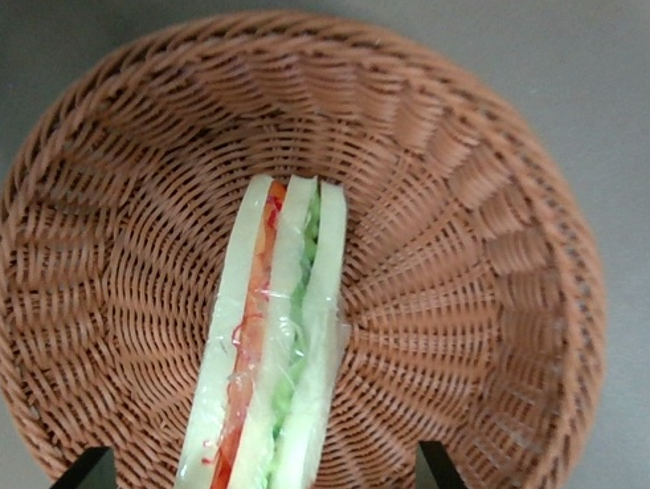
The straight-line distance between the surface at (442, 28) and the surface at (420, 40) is 0.012m.
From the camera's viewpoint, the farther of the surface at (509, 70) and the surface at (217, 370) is the surface at (509, 70).
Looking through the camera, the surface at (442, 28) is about 0.254m away.
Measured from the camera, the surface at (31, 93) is 0.289m away.
